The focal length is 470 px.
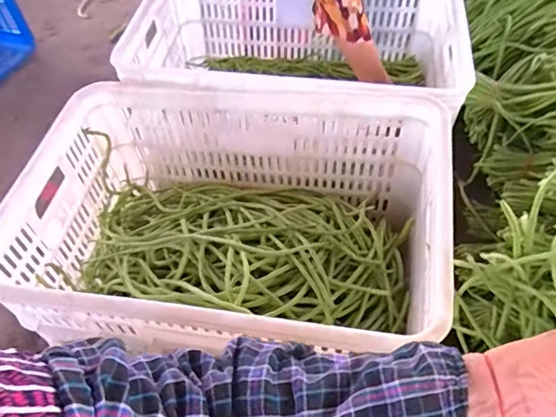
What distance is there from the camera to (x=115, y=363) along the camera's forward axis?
23.5 cm

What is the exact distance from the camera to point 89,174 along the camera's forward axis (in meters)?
0.839

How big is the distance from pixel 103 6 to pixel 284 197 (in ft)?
3.755

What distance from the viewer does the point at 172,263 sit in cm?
76.9

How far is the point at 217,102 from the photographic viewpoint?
81.0 cm

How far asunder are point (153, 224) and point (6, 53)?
1.078 m

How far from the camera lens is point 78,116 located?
0.816 metres

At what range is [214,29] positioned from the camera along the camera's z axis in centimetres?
116.7

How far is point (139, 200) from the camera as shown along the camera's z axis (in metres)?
0.926

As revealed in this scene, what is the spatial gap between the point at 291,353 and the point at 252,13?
3.266 ft

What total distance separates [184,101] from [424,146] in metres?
0.401

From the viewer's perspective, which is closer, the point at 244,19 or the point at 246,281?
the point at 246,281

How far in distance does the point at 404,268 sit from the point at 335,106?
29.2 cm

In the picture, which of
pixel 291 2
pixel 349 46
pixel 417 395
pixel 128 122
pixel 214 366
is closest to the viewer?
pixel 417 395

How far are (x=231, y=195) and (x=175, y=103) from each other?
0.182 m

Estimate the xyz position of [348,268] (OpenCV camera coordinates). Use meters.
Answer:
(0.116, 0.102, 0.778)

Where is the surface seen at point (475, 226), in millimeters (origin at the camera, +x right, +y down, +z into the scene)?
(353, 36, 857)

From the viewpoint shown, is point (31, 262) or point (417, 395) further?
point (31, 262)

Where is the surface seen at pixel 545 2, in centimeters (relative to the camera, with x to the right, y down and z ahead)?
(52.4, -40.0, 99.1)

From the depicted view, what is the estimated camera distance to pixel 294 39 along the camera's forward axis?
3.787ft

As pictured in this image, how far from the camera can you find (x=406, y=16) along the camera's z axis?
109.7cm

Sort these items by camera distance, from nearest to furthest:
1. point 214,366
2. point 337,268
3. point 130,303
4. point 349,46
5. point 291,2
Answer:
point 214,366
point 130,303
point 337,268
point 349,46
point 291,2

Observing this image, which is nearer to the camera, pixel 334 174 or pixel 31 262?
pixel 31 262
